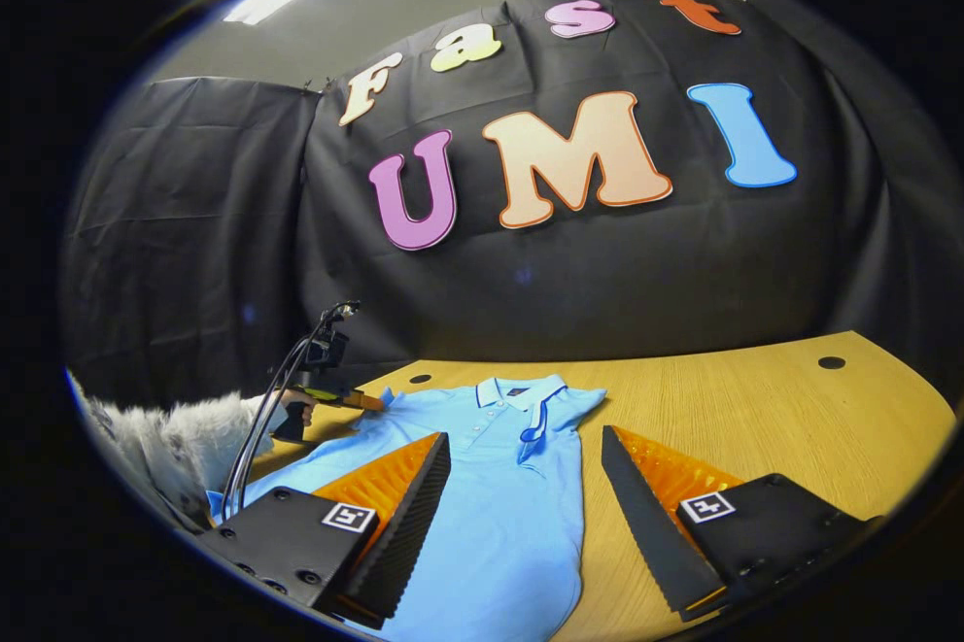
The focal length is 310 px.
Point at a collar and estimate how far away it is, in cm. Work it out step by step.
Position in the image: (542, 388)
Endpoints: (476, 395), (556, 391)
Apparent span = √((556 - 476)² + (395 - 391)²) = 80 px
Actual span ≈ 14.5 cm
Depth = focal length × actual span / apparent span = 310 × 14.5 / 80 = 56.2 cm
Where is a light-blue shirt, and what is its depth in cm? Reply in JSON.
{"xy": [520, 456], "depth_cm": 32.2}
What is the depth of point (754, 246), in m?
0.476
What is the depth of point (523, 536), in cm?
20.2
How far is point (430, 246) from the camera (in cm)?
72.9
